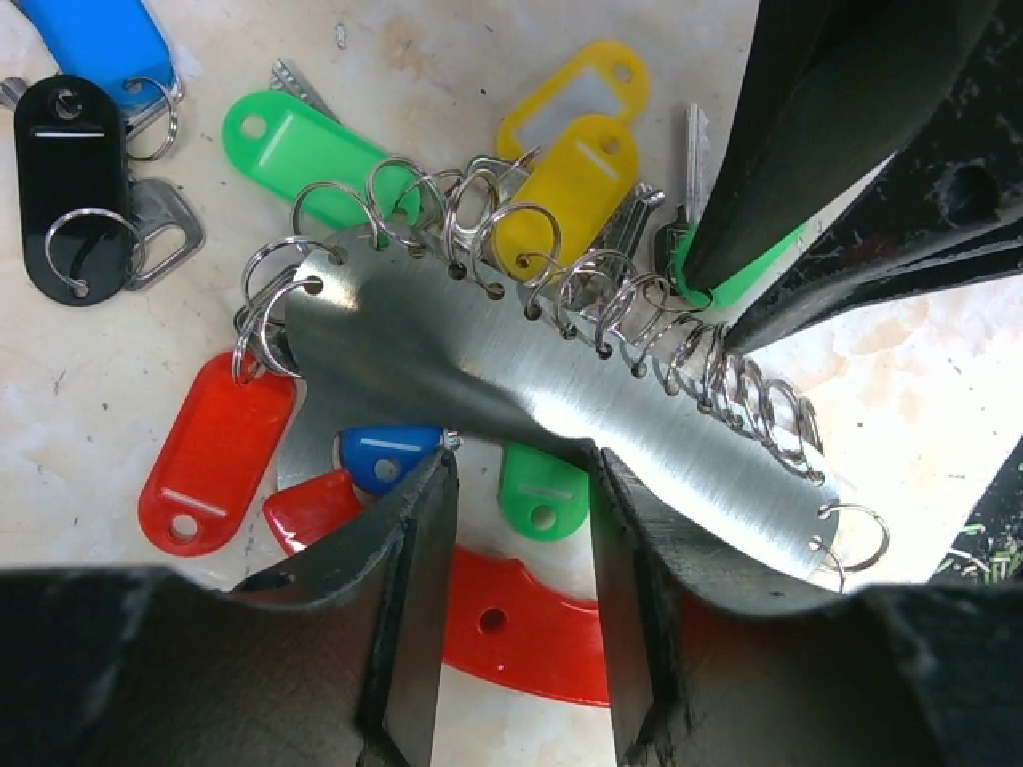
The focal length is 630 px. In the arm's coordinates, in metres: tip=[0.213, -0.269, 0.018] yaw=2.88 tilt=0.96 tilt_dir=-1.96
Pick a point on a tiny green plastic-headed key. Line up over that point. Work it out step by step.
Tiny green plastic-headed key: pixel (545, 494)
Where the gripper would land: (521, 464)
Offset right in the picture ~ 0.006 m
Offset up in the picture ~ -0.008 m
Picture right, in the arm's axes = (cos(yaw), sin(yaw)) = (cos(2.88), sin(2.88)) = (-0.966, 0.259)
Picture up, in the arm's axes = (-sin(yaw), cos(yaw)) = (-0.259, -0.966)
Move = offset right * picture right + offset up * picture up = 0.006 * (-0.966, 0.259) + (-0.008) * (-0.259, -0.966) = (-0.004, 0.009) m
Goal = tip + move = (0.213, -0.269) + (-0.004, 0.009) = (0.209, -0.260) m
Length of the move = sqrt((-0.004)**2 + 0.009**2) = 0.010 m
Lined up to begin with (within 0.02 m)? 0.010 < 0.02, so yes
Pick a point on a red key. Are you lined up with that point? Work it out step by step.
Red key: pixel (229, 427)
Where the gripper would land: (521, 464)
Offset right in the picture ~ -0.067 m
Offset up in the picture ~ 0.009 m
Picture right, in the arm's axes = (cos(yaw), sin(yaw)) = (cos(2.88), sin(2.88)) = (-0.966, 0.259)
Picture up, in the arm's axes = (-sin(yaw), cos(yaw)) = (-0.259, -0.966)
Move = offset right * picture right + offset up * picture up = -0.067 * (-0.966, 0.259) + 0.009 * (-0.259, -0.966) = (0.062, -0.026) m
Goal = tip + move = (0.213, -0.269) + (0.062, -0.026) = (0.275, -0.295) m
Length of the move = sqrt(0.062**2 + (-0.026)**2) = 0.067 m
Lined up (within 0.02 m)? 0.067 >= 0.02, so no
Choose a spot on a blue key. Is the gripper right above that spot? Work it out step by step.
Blue key: pixel (101, 40)
Where the gripper would land: (521, 464)
Offset right in the picture ~ -0.094 m
Offset up in the picture ~ 0.094 m
Picture right, in the arm's axes = (cos(yaw), sin(yaw)) = (cos(2.88), sin(2.88)) = (-0.966, 0.259)
Picture up, in the arm's axes = (-sin(yaw), cos(yaw)) = (-0.259, -0.966)
Move = offset right * picture right + offset up * picture up = -0.094 * (-0.966, 0.259) + 0.094 * (-0.259, -0.966) = (0.066, -0.115) m
Goal = tip + move = (0.213, -0.269) + (0.066, -0.115) = (0.279, -0.384) m
Length of the move = sqrt(0.066**2 + (-0.115)**2) = 0.133 m
Lined up (within 0.02 m)? 0.133 >= 0.02, so no
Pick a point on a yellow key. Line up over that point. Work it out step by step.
Yellow key: pixel (605, 80)
Where the gripper would land: (521, 464)
Offset right in the picture ~ 0.023 m
Offset up in the picture ~ 0.100 m
Picture right, in the arm's axes = (cos(yaw), sin(yaw)) = (cos(2.88), sin(2.88)) = (-0.966, 0.259)
Picture up, in the arm's axes = (-sin(yaw), cos(yaw)) = (-0.259, -0.966)
Move = offset right * picture right + offset up * picture up = 0.023 * (-0.966, 0.259) + 0.100 * (-0.259, -0.966) = (-0.048, -0.091) m
Goal = tip + move = (0.213, -0.269) + (-0.048, -0.091) = (0.165, -0.360) m
Length of the move = sqrt((-0.048)**2 + (-0.091)**2) = 0.103 m
Lined up to begin with (within 0.02 m)? 0.103 >= 0.02, so no
